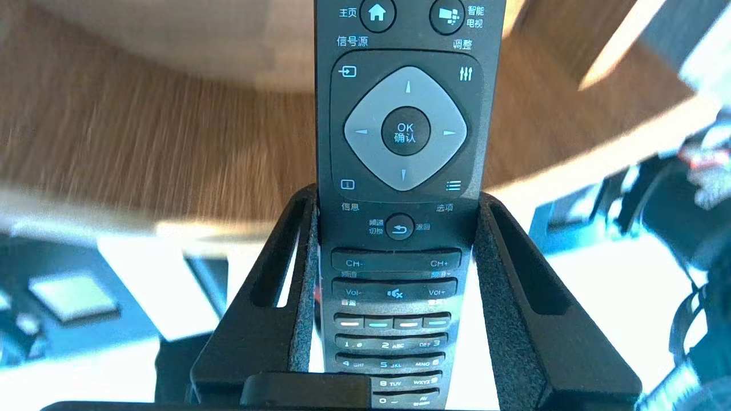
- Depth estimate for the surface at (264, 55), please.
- The depth is 21.0 cm.
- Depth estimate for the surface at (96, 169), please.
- The depth is 14.7 cm.
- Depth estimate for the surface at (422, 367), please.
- The depth is 12.6 cm.
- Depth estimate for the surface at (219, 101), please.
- The depth is 20.6 cm.
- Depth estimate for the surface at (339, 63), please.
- The depth is 9.7 cm.
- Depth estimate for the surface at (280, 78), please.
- The depth is 22.2 cm.
